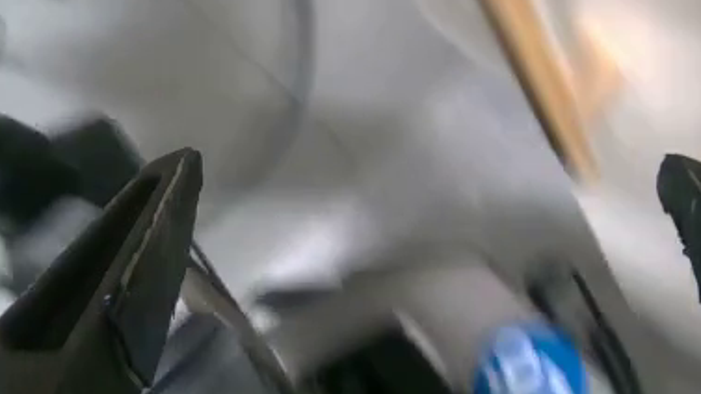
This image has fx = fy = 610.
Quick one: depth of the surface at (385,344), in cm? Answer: Roughly 67.1 centimeters.
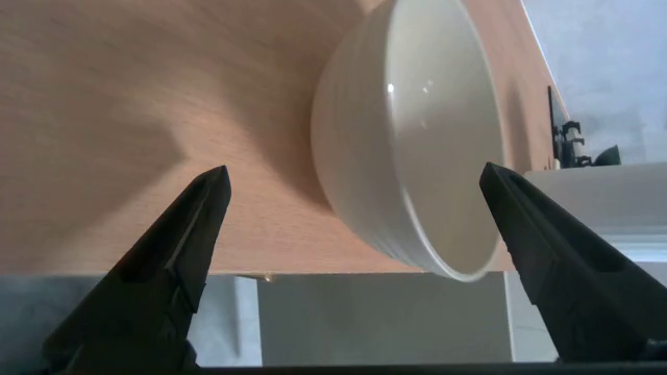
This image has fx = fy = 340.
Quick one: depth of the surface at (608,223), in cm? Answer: Roughly 48.0 centimeters.
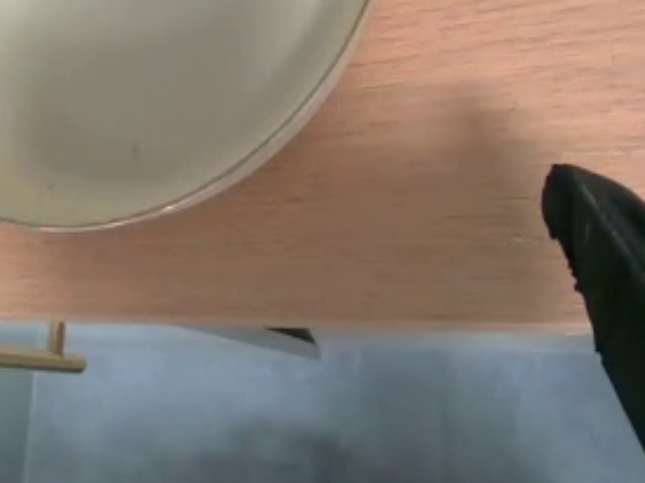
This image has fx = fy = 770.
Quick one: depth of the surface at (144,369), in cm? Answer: Roughly 97.9 centimeters.
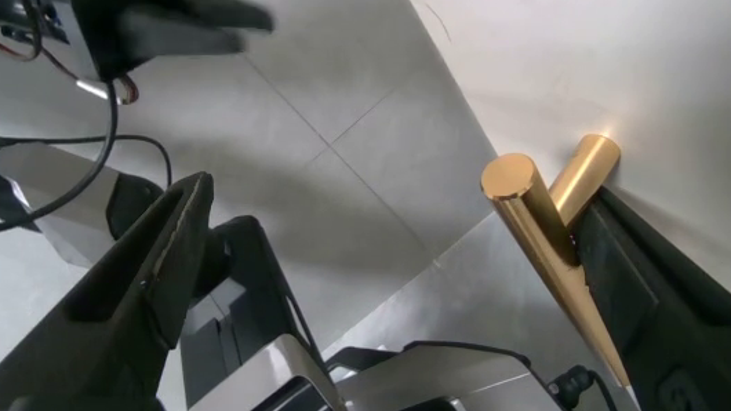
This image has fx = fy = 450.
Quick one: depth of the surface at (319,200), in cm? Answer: Roughly 75.0 centimeters.
